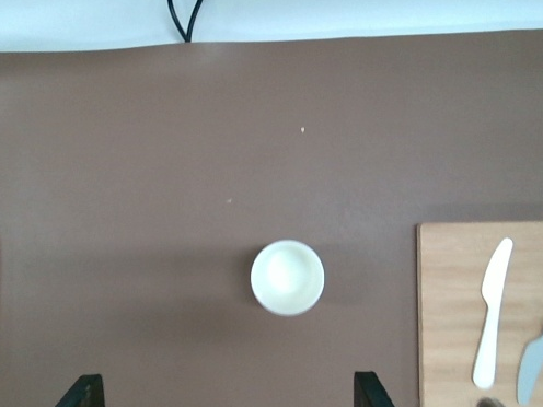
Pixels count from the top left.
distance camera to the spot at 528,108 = 20.6 inches.
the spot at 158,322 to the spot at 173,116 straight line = 10.3 inches.
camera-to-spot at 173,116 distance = 21.4 inches.
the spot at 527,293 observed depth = 19.2 inches.
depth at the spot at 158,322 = 20.5 inches.
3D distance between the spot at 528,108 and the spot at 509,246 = 6.7 inches.
